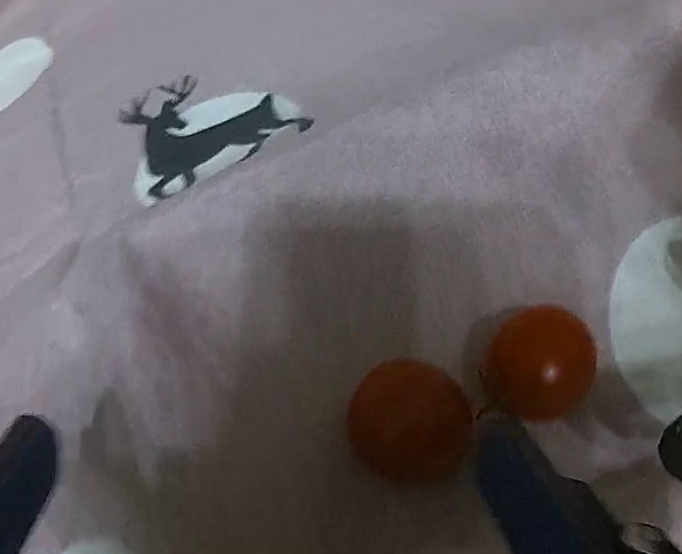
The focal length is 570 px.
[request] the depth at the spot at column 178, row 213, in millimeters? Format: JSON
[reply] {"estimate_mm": 158}
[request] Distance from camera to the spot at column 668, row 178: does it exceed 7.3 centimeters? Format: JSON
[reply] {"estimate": true}
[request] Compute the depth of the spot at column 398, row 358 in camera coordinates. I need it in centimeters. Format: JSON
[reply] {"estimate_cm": 15.0}
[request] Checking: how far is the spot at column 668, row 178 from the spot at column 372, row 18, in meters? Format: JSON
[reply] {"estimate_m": 0.144}
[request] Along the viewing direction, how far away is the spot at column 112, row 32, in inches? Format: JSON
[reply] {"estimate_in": 11.0}
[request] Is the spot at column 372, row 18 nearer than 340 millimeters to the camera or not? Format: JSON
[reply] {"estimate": true}
